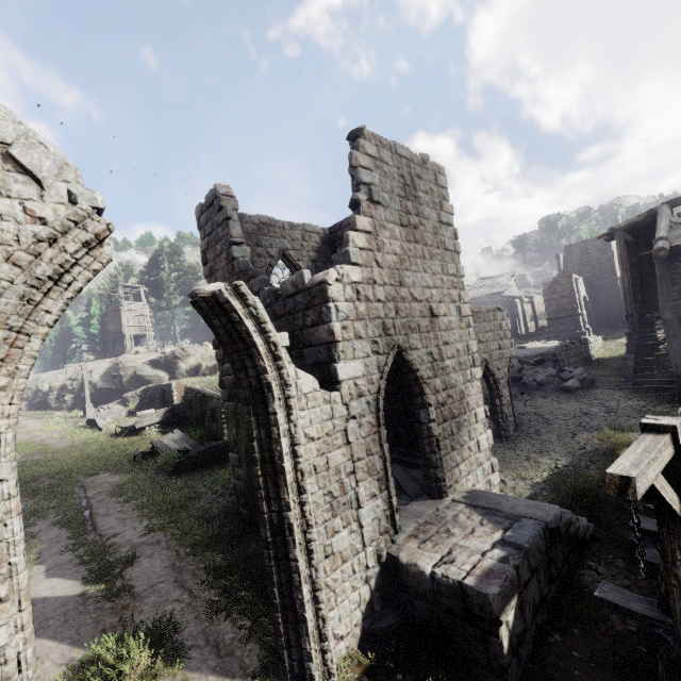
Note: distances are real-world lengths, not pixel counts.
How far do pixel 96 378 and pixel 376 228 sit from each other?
3667cm

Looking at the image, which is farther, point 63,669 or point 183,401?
point 183,401

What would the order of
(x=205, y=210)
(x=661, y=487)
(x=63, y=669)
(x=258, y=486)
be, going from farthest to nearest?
(x=205, y=210) > (x=63, y=669) > (x=258, y=486) > (x=661, y=487)

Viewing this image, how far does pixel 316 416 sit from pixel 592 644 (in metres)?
6.39

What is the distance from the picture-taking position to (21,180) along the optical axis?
405 cm

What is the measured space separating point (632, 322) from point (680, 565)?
871 inches

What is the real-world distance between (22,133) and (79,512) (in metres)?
13.1

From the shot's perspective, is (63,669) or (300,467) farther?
(63,669)

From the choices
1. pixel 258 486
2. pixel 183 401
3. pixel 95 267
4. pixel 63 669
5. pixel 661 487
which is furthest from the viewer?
pixel 183 401

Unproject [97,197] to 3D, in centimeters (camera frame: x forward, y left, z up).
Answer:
(452, 323, 190)

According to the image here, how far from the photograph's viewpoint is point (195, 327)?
54938mm

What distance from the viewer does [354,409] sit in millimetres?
7102

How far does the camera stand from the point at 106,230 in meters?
4.50

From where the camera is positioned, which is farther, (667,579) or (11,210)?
(11,210)

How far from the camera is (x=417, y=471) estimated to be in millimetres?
11023

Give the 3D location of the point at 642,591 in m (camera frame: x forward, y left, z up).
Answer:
(7.09, -6.28, -5.21)

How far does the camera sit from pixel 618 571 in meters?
7.65

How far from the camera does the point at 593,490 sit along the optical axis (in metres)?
10.2

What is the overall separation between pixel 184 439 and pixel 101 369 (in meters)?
23.6

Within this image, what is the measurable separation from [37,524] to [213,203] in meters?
12.1

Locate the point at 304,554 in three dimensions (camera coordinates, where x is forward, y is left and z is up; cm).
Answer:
(576, 60, -363)

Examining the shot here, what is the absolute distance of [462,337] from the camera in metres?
10.5

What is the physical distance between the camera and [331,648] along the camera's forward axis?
571 cm
